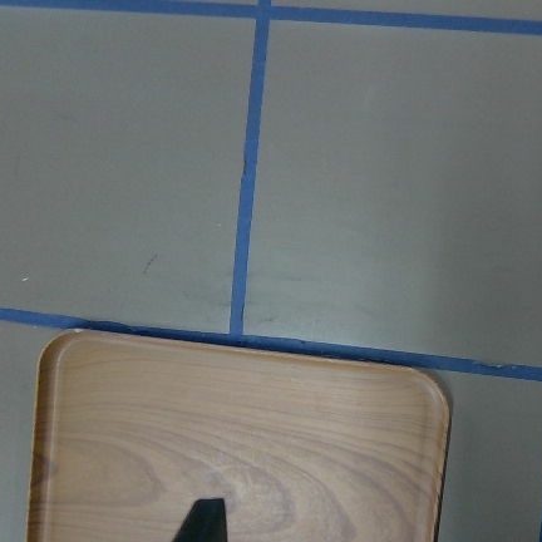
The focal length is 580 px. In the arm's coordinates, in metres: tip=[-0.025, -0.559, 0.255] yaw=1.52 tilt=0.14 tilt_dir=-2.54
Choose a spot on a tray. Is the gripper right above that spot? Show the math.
Tray: pixel (321, 451)
Spot straight below the gripper: (406, 380)
Offset right in the picture: about -0.064 m
Offset up in the picture: about -0.053 m
Picture right, in the arm's axes = (cos(yaw), sin(yaw)) = (cos(1.52), sin(1.52)) = (0.051, 0.999)
Picture up, in the arm's axes = (-sin(yaw), cos(yaw)) = (-0.999, 0.051)
Move = offset right * picture right + offset up * picture up = -0.064 * (0.051, 0.999) + (-0.053) * (-0.999, 0.051) = (0.050, -0.067) m
New position = tip + move = (-0.025, -0.559) + (0.050, -0.067) = (0.025, -0.626) m
Distance to move = sqrt(0.050^2 + (-0.067)^2) = 0.084 m
Lined up (within 0.02 m)? 0.084 >= 0.02, so no
